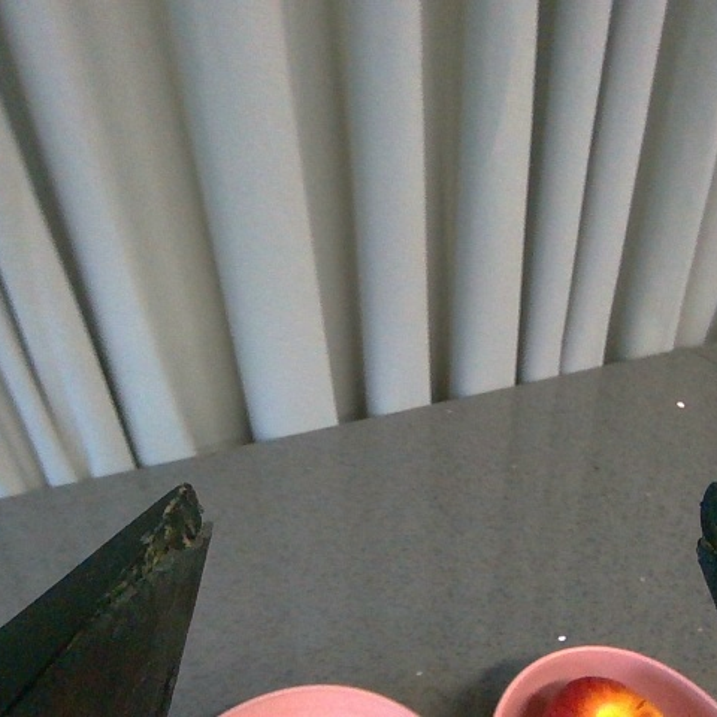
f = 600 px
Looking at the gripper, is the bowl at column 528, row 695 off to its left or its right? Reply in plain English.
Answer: To reach the bowl at column 528, row 695, the hand has to go right.
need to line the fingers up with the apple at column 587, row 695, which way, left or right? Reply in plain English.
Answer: To line up with the apple at column 587, row 695, the gripper must shift right.
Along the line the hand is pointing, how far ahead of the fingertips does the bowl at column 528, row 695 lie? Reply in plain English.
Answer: Along the gripper's pointing direction, the bowl at column 528, row 695 lies ahead of the fingertips by 11.7 centimeters.
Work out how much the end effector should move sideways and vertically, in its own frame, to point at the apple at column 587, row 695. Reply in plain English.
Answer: The sideways and vertical offset from the gripper's axis to the apple at column 587, row 695 is 9.8 centimeters to the right and 24.0 centimeters down.
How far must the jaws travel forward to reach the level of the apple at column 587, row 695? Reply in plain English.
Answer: To be level with the apple at column 587, row 695, the gripper must still advance 10.8 centimeters.
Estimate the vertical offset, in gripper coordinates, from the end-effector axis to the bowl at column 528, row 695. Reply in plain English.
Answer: For the arm to point straight at the bowl at column 528, row 695, its up/down shift in the gripper frame is 25.5 centimeters down.
